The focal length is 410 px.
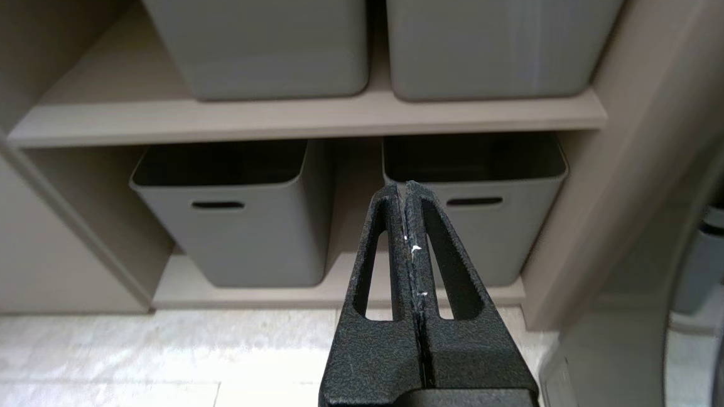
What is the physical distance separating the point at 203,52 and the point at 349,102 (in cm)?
17.7

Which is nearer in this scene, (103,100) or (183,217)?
(103,100)

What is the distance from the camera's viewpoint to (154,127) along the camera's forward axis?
0.503 metres

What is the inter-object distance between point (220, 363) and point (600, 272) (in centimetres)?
66.4

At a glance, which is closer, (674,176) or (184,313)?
(674,176)

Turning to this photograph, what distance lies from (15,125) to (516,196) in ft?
2.183

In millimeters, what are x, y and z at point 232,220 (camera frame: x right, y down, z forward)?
(-200, 26, 631)

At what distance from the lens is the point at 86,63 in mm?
623

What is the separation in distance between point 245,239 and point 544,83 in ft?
1.617

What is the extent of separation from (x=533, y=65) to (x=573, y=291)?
379 mm

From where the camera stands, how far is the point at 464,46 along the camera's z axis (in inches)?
16.82

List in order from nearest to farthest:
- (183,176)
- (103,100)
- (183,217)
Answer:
(103,100)
(183,217)
(183,176)

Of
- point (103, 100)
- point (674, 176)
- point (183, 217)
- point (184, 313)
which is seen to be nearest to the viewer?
point (674, 176)

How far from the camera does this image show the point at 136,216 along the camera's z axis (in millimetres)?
758

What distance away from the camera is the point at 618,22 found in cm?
42.3

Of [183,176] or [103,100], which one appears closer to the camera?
[103,100]

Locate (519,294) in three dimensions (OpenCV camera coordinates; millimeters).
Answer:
(296, 171, 752)

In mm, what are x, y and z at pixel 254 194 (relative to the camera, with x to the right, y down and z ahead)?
(-153, -13, 585)

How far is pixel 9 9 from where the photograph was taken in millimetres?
519

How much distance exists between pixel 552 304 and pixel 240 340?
0.571 m

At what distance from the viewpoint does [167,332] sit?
2.622 ft

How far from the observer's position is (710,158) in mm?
326

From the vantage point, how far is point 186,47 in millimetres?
465
